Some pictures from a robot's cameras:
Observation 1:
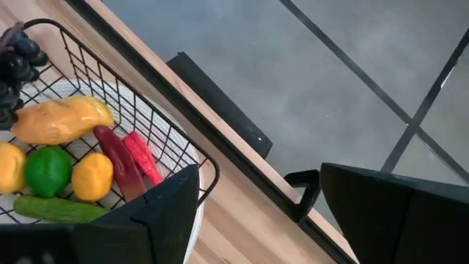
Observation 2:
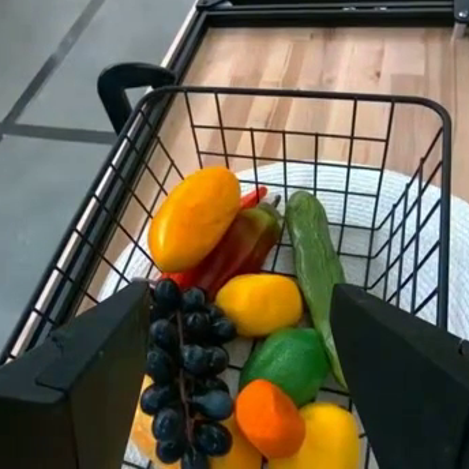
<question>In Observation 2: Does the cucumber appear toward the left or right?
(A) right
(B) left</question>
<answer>(A)</answer>
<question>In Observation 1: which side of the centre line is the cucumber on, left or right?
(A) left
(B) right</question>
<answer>(A)</answer>
